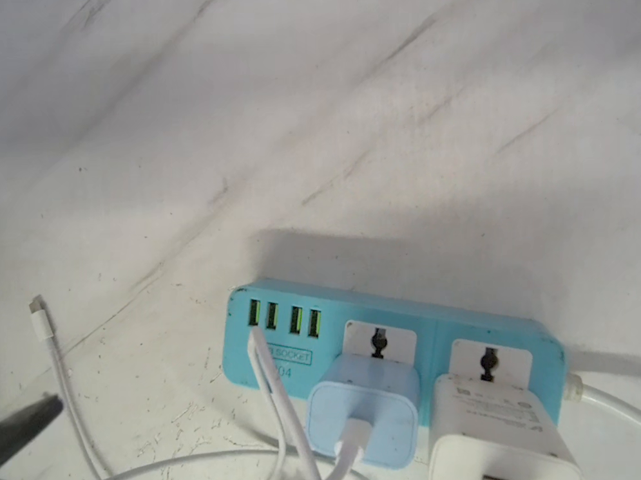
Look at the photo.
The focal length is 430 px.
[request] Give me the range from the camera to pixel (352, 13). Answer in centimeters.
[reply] About 23.2cm.
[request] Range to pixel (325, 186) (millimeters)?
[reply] About 236mm.
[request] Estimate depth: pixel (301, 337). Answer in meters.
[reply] About 0.207m.
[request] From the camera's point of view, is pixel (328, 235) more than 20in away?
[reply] No.
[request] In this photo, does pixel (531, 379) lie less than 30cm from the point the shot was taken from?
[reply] Yes.
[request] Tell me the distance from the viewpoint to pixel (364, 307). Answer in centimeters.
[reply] About 20.1cm.
